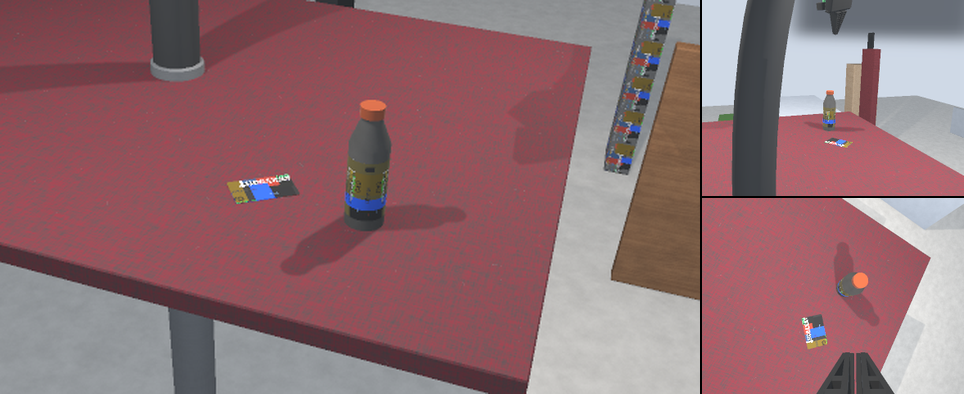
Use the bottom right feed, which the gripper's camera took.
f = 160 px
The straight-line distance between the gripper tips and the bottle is 26cm.
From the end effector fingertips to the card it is 37cm.
